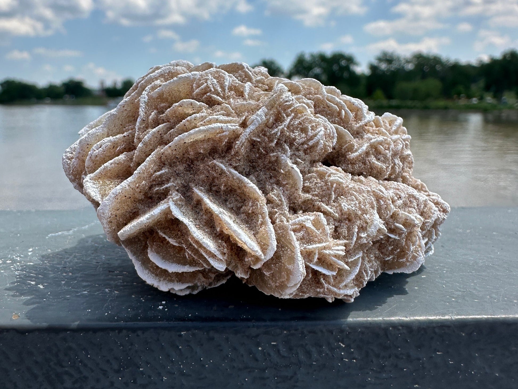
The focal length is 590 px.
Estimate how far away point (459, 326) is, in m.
0.160
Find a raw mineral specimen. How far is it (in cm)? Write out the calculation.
Position in the image: (254, 182)
Endpoints: (68, 149), (443, 219)
Size in the image = sqrt((443 - 68)**2 + (219 - 149)**2) = 381 px
Physical size ~ 10.5 cm
Distance = focal length * physical size / size in the image = 590 * 10.5 / 381 = 16.3 cm
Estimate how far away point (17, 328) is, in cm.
15.5
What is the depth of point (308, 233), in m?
0.156
